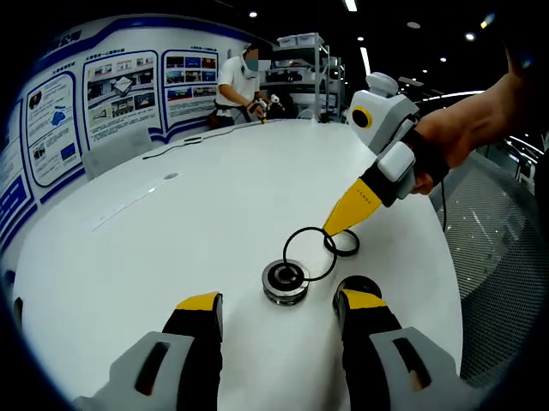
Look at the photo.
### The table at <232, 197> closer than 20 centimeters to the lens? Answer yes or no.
no

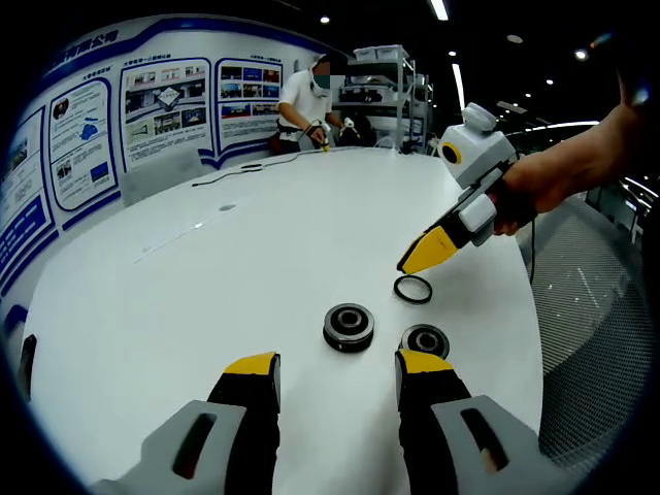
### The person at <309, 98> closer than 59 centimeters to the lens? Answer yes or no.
no

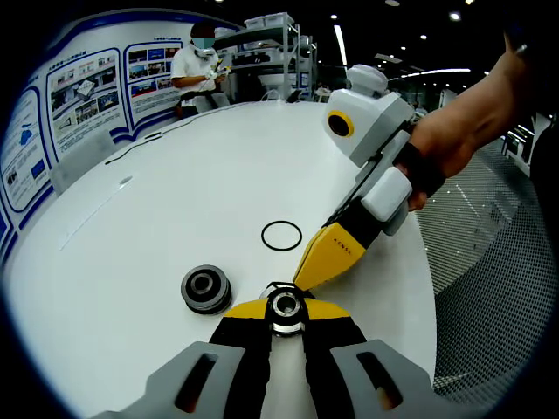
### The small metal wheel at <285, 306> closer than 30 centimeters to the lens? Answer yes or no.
yes

